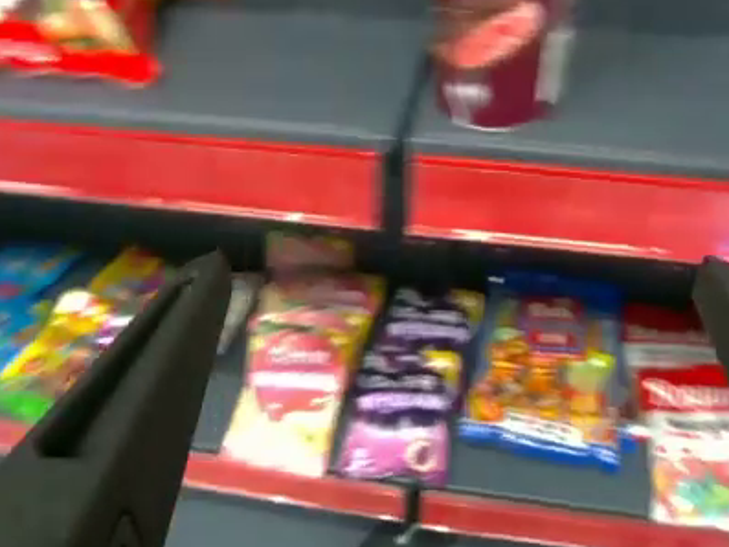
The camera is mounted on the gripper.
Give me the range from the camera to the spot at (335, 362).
65.9 centimeters, roughly.
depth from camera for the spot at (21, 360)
Somewhere near 75.7 centimeters.
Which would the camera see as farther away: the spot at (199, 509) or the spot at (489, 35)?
The more distant is the spot at (199, 509).
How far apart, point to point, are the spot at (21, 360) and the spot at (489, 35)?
Looks like 70.5 centimeters.
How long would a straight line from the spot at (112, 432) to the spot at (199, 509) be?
About 100.0 centimeters apart.
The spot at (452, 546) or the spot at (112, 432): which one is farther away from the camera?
The spot at (452, 546).
